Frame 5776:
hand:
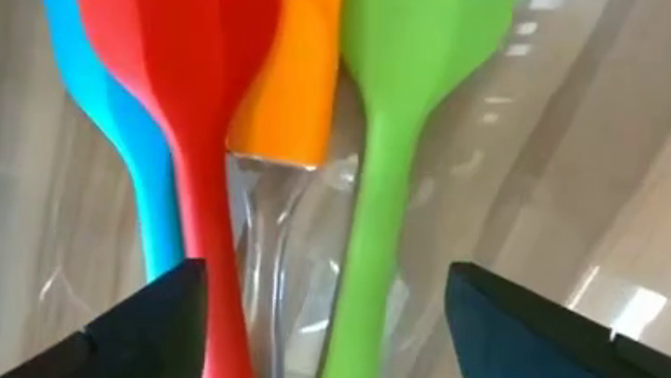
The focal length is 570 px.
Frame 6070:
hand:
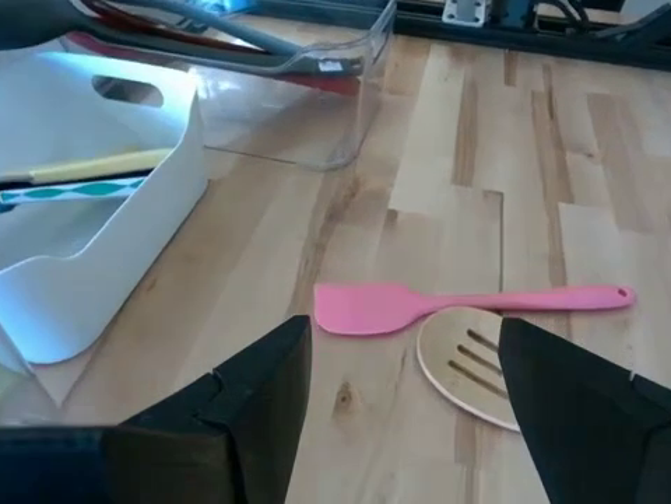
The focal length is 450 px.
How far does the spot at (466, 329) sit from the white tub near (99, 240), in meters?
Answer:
Approximately 0.210 m
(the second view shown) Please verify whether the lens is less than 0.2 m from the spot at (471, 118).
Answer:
Nope
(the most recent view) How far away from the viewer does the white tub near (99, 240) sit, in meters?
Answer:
Approximately 0.248 m
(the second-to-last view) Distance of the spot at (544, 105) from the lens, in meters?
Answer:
Approximately 0.129 m
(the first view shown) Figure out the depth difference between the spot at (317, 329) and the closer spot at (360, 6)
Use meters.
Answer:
Approximately 0.035 m
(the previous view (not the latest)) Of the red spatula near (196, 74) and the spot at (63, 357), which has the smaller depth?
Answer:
The spot at (63, 357)
